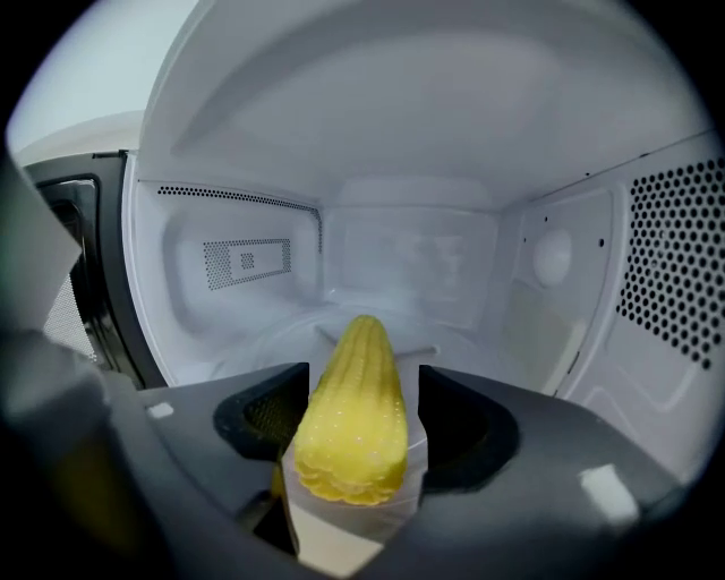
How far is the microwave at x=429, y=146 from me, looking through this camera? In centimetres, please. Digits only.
11.4
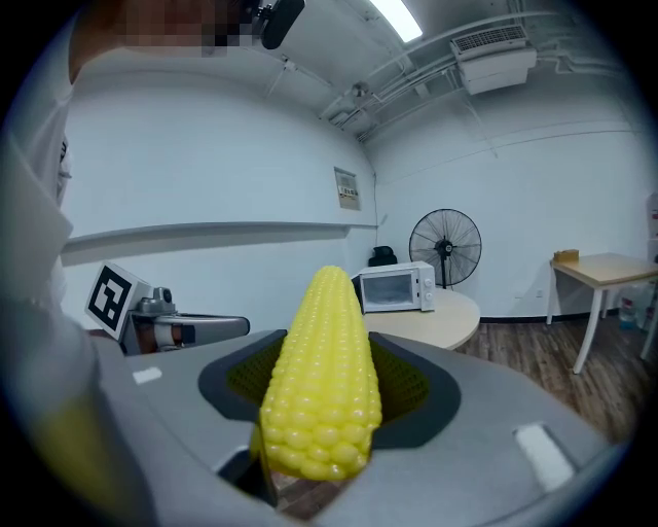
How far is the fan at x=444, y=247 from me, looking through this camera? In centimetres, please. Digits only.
137.1
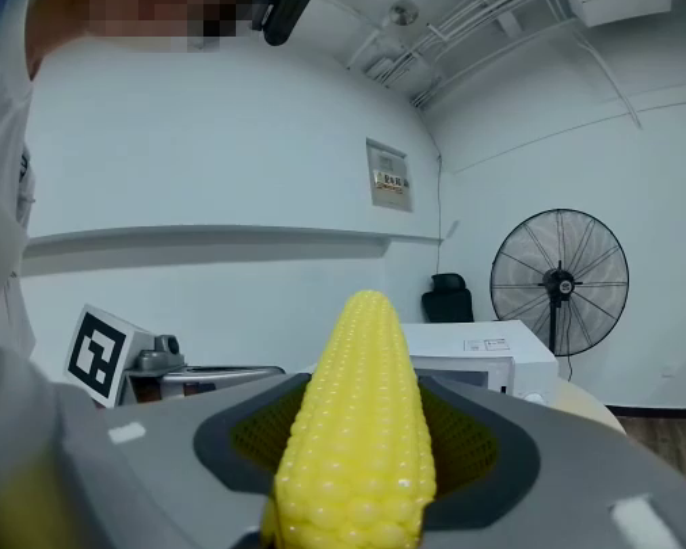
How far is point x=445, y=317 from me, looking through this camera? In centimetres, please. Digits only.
150.0
